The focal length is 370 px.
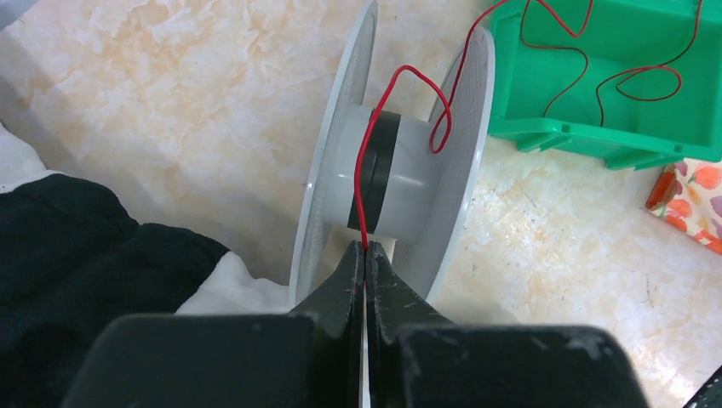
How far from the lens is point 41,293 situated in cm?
19.1

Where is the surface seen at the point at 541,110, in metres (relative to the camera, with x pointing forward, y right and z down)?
(0.357, 0.171, -0.092)

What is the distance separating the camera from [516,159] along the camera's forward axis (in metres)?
0.355

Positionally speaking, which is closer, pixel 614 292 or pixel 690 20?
pixel 690 20

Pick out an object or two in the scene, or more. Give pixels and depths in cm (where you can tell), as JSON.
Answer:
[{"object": "thin red cable", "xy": [358, 170]}, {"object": "white spool", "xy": [409, 178], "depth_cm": 20.4}, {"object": "green bin", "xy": [609, 89], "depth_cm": 35.9}]

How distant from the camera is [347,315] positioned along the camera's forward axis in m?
0.077

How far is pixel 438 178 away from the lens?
19.7 centimetres

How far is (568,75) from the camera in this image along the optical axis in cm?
36.0

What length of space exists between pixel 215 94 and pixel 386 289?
0.320 m

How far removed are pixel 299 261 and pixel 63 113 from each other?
331mm

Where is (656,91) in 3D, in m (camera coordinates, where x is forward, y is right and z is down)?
(0.336, 0.268, -0.104)

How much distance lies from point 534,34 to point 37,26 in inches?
18.53

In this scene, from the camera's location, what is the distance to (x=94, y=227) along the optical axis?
0.791 feet

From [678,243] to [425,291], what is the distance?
331 millimetres

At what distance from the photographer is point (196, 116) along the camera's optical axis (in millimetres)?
346

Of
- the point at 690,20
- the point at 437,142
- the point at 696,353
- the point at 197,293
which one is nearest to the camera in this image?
the point at 437,142

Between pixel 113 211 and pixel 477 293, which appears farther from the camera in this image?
pixel 477 293

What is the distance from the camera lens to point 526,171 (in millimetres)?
354
